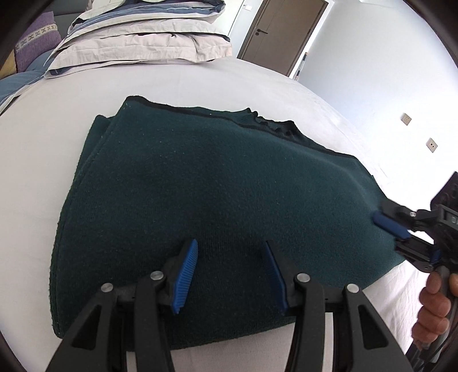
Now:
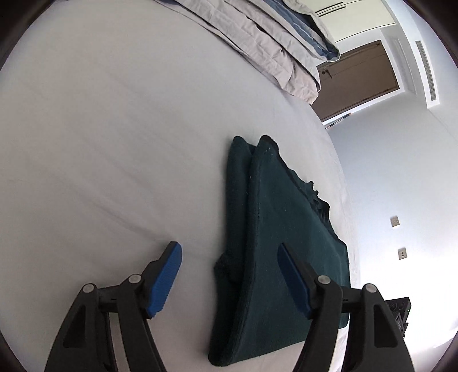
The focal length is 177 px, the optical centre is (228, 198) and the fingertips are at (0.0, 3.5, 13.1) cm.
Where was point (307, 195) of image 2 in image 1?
[237, 120]
